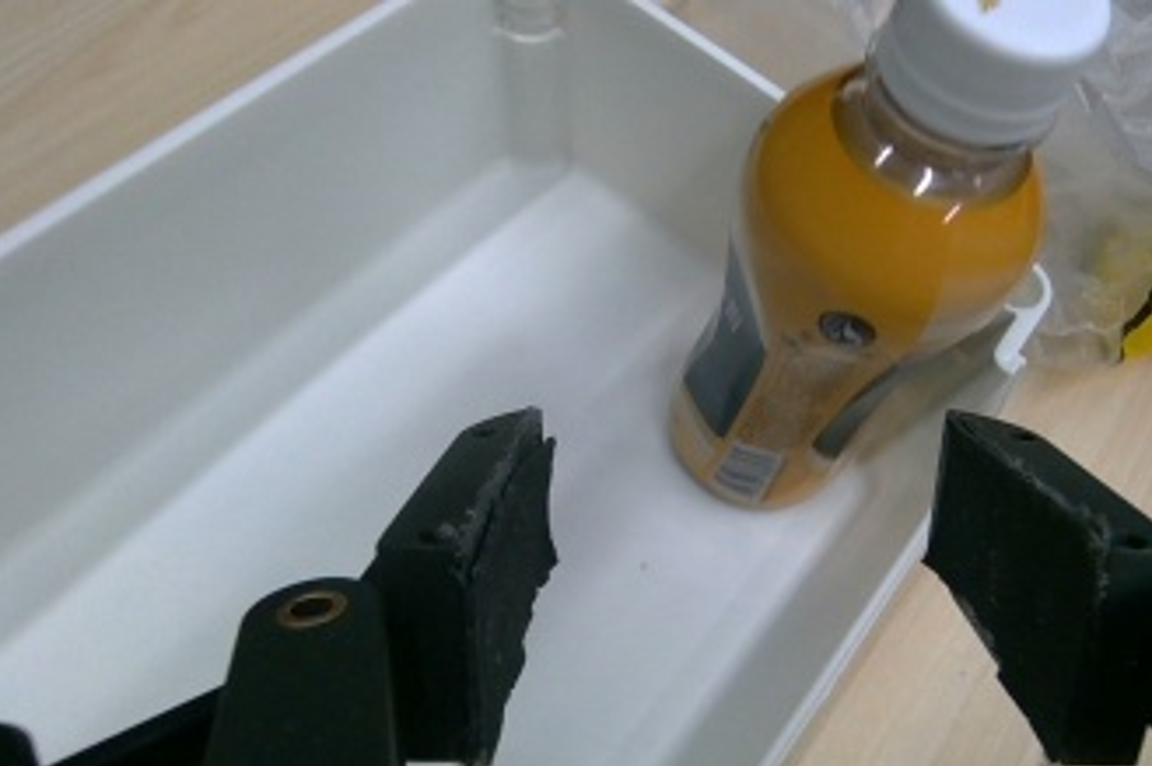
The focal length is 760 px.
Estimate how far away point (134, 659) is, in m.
0.209
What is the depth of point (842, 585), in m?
0.230
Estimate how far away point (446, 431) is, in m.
0.244
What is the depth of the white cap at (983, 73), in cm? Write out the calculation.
Physical size ≈ 2.8 cm
Edges: (877, 73), (1080, 73)
Size in the image = 1080 − 877 = 203 px
Distance from the camera = focal length × physical size ÷ size in the image = 760 × 2.8 ÷ 203 = 10.5 cm
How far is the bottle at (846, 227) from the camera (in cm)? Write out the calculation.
Physical size ≈ 5.3 cm
Edges: (743, 193), (1016, 283)
Size in the image = √((1016 − 743)² + (283 − 193)²) = 287 px
Distance from the camera = focal length × physical size ÷ size in the image = 760 × 5.3 ÷ 287 = 14.0 cm
